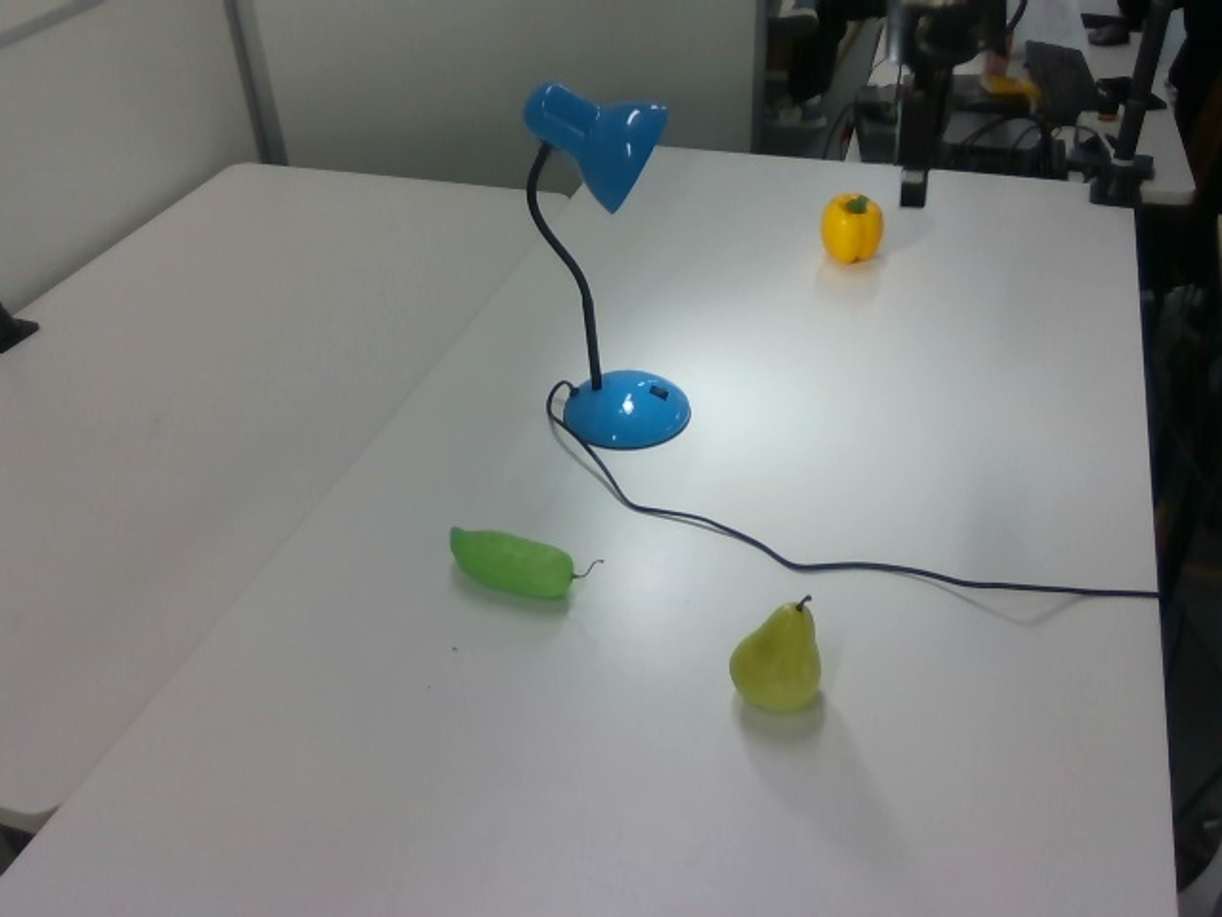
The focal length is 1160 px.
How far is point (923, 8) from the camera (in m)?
0.939
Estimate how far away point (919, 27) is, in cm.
92.4
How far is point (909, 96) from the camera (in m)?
0.930
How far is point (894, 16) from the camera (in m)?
0.936
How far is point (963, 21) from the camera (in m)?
0.922
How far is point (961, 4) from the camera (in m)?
0.940
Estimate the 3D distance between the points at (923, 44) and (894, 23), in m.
0.030
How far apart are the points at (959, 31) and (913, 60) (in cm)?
4.0
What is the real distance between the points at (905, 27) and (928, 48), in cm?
2.5
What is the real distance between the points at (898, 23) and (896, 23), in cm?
0.3
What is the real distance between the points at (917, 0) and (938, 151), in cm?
16.7
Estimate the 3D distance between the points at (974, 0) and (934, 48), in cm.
5.3
